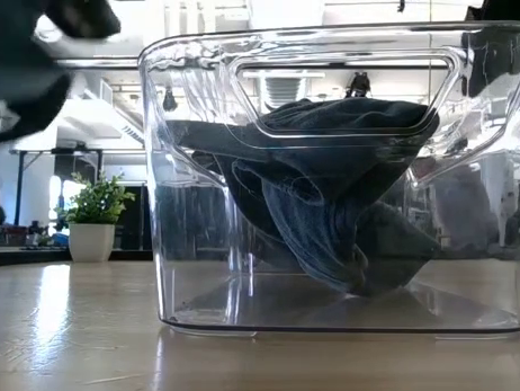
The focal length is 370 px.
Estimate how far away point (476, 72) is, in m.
0.254
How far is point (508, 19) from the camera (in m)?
0.205
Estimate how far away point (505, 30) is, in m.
0.206
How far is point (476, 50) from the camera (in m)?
0.212
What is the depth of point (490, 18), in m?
0.209
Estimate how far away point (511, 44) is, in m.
0.256
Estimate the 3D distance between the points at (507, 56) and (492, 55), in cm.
0.9
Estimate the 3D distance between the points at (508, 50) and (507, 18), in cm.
5.9
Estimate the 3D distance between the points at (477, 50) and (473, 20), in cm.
8.2
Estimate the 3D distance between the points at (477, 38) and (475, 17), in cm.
7.9
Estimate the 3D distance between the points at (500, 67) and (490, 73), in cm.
0.9
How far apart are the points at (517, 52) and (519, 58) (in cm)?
0.5
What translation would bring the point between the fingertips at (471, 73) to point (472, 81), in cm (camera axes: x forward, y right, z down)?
1.9, 1.1, -0.1
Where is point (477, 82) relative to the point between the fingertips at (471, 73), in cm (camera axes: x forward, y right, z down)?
1.8, 1.4, 0.0
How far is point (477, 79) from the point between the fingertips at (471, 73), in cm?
2.4
